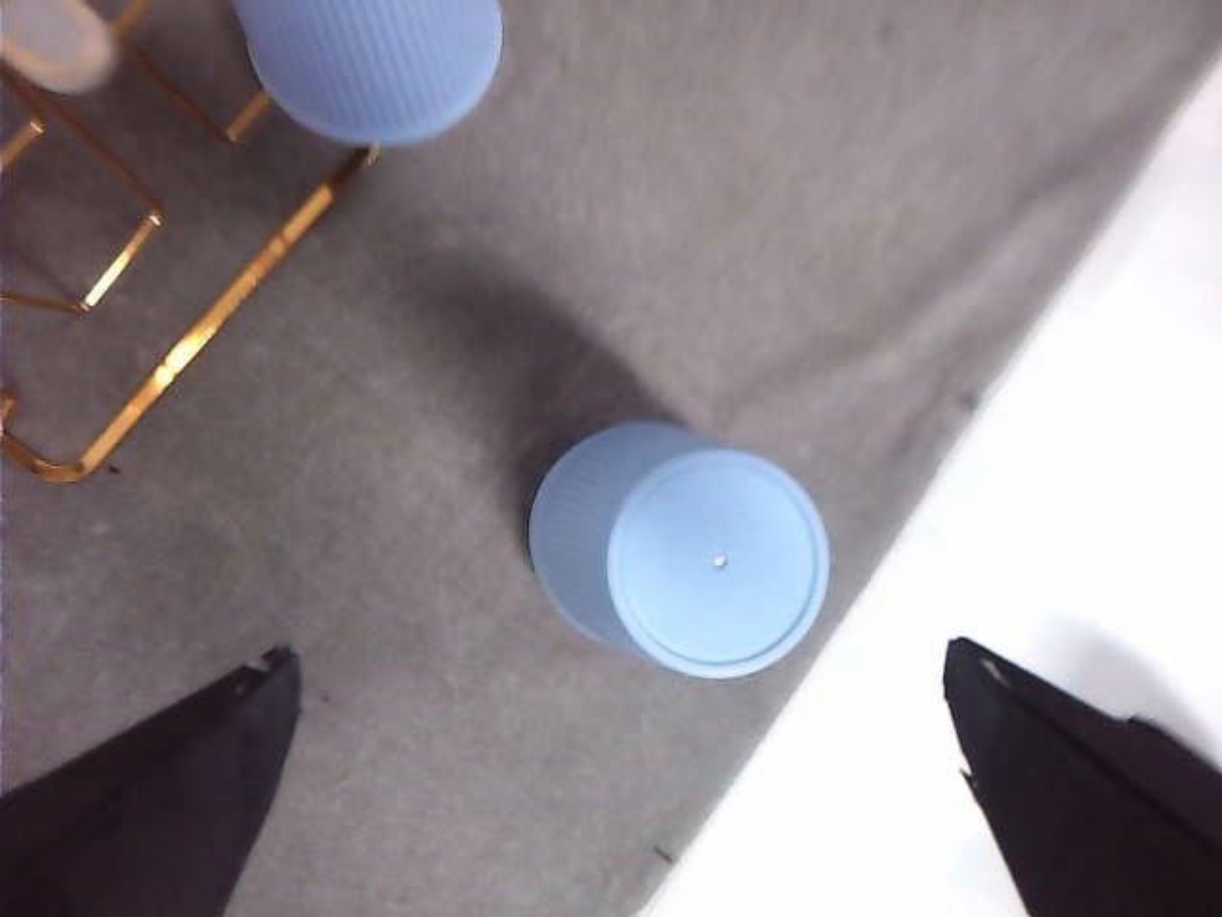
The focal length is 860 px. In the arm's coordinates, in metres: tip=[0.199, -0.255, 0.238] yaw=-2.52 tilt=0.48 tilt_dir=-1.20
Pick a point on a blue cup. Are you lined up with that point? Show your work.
Blue cup: at (680, 553)
Spot straight below the gripper: (560, 598)
Error right in the image ≈ 0.024 m
Error up in the image ≈ 0.016 m
Image right, in the arm's axes = (cos(yaw), sin(yaw)) = (cos(-2.52), sin(-2.52)) = (-0.813, -0.582)
Image up, in the arm's axes = (-sin(yaw), cos(yaw)) = (0.582, -0.813)
Move = error right × image right + error up × image up = 0.024 × (-0.813, -0.582) + 0.016 × (0.582, -0.813) = (-0.010, -0.027) m
New position = tip + move = (0.199, -0.255) + (-0.010, -0.027) = (0.189, -0.282) m
Distance to move = √((-0.010)² + (-0.027)²) = 0.029 m
Lined up (within 0.02 m)? 0.029 ≥ 0.02, so no
